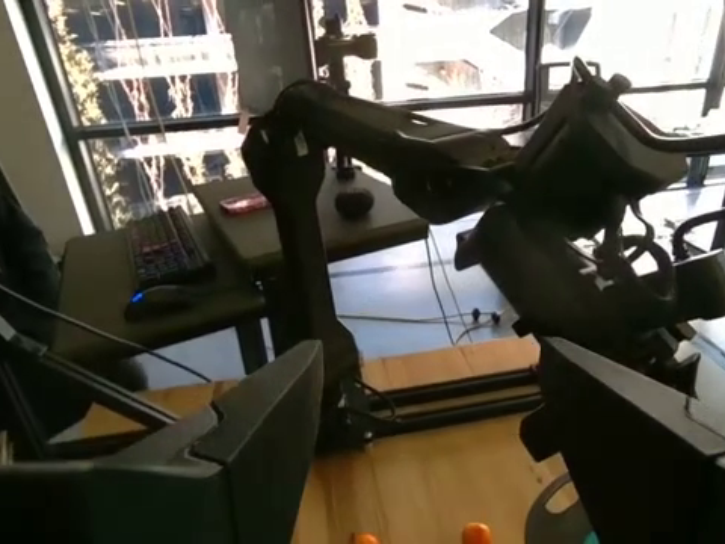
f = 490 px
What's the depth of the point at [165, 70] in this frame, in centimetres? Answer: roughly 329.0 centimetres
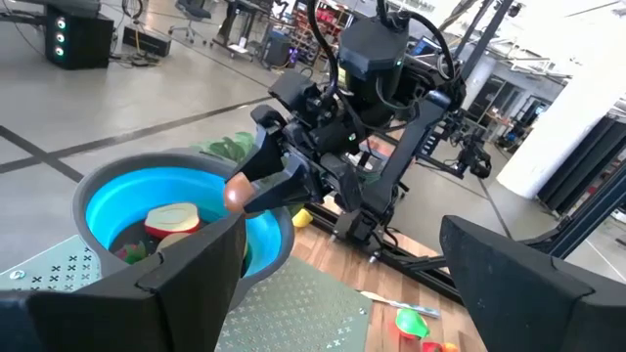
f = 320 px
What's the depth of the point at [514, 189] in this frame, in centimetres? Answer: roughly 495.3 centimetres
